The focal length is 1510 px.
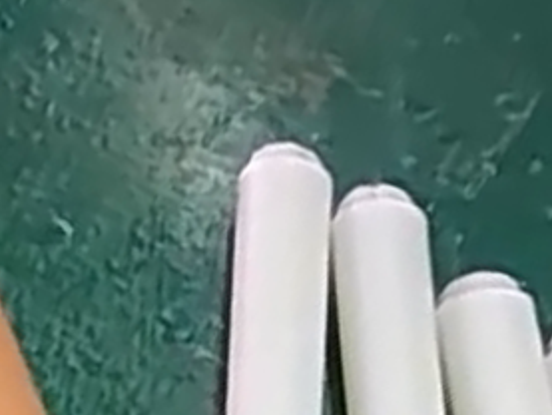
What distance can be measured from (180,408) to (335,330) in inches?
1.39

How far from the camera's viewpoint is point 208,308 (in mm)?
316

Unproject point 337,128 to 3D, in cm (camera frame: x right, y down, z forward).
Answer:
(1.4, -1.8, 35.1)

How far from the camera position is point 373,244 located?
1.035ft

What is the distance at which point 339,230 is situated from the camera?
31.7 cm

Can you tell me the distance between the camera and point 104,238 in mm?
326

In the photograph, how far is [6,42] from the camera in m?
0.356

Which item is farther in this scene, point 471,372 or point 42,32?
point 42,32

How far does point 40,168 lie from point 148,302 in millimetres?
43

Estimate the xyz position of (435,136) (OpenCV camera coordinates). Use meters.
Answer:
(0.036, -0.016, 0.350)

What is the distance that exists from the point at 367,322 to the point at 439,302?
1.5cm

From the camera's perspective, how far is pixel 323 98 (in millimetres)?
356

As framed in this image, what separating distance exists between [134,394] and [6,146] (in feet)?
0.226

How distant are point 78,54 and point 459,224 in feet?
0.319

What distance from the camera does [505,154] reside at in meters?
0.348

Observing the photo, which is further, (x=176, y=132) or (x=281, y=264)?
(x=176, y=132)

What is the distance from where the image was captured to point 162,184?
336 millimetres

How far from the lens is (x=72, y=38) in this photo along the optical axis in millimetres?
359

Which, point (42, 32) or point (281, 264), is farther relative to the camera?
point (42, 32)

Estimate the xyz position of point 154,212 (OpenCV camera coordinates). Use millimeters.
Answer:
(-27, 1, 332)
